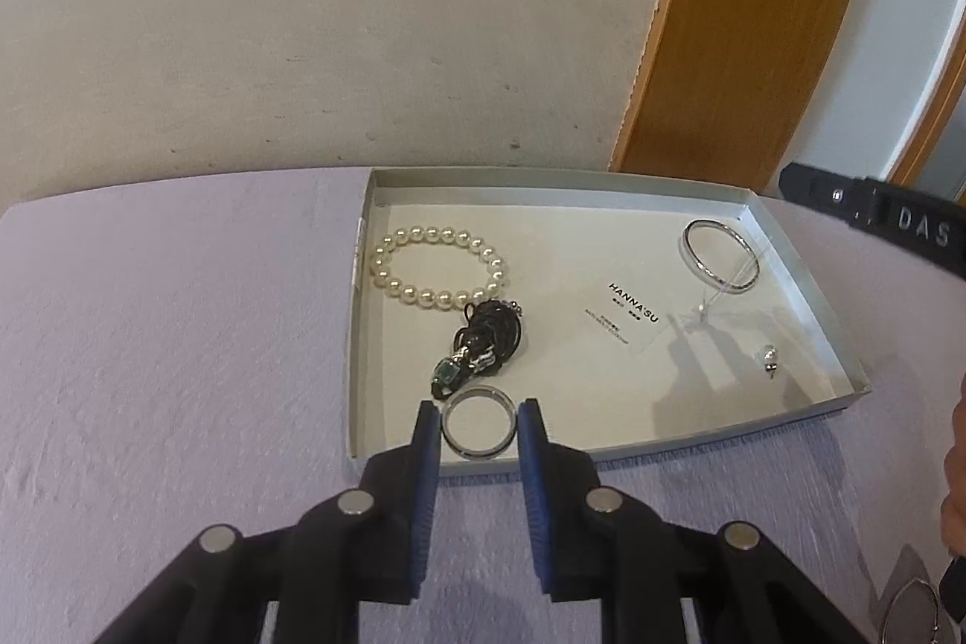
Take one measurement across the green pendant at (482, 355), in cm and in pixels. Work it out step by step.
Physical size ≈ 2.6 cm
Opposite edges: (453, 341), (502, 365)
Apparent size = √((502 - 453)² + (365 - 341)²) = 55 px
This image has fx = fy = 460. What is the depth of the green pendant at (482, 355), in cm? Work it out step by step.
Depth = focal length × physical size / apparent size = 460 × 2.6 / 55 = 21.7 cm
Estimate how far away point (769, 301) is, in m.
0.276
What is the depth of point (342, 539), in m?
0.068
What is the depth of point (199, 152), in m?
0.310
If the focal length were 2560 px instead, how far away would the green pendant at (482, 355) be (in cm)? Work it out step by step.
Depth = focal length × physical size / apparent size = 2560 × 2.6 / 55 = 121.0 cm
